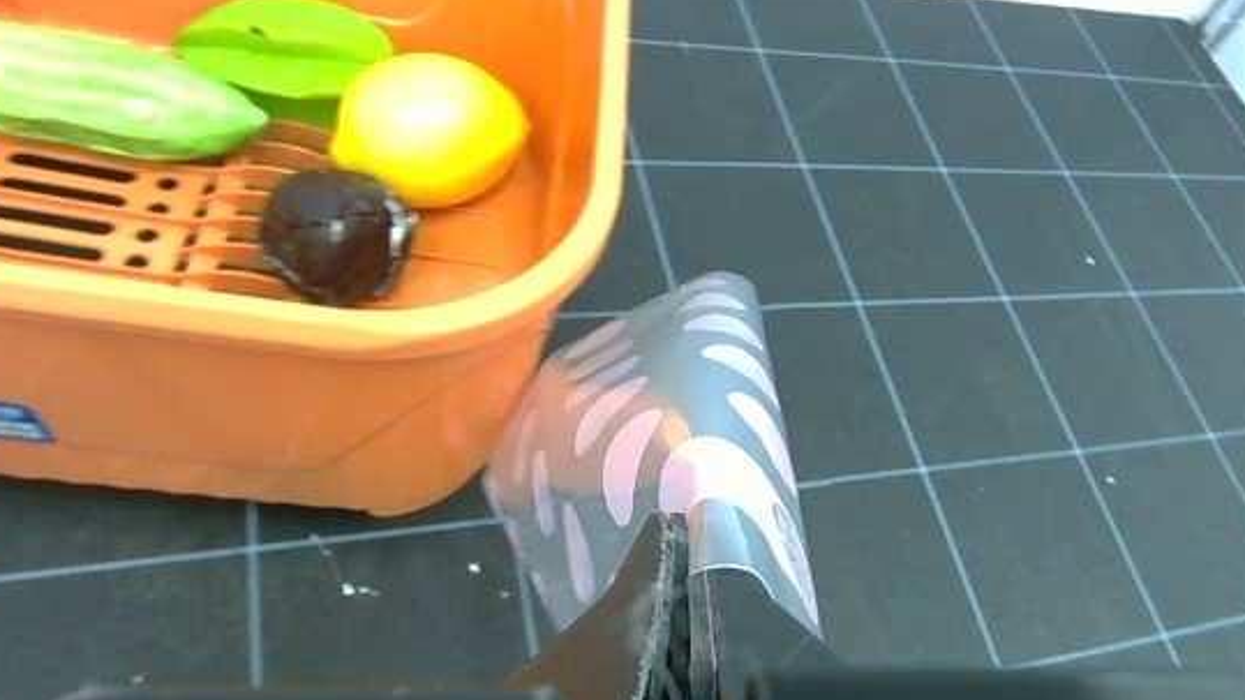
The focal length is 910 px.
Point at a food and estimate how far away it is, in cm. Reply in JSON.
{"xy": [63, 86], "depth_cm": 37.4}
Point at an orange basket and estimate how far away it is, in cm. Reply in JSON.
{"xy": [139, 356], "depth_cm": 24.7}
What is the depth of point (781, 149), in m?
0.57
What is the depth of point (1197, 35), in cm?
80.6
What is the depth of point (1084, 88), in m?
0.71
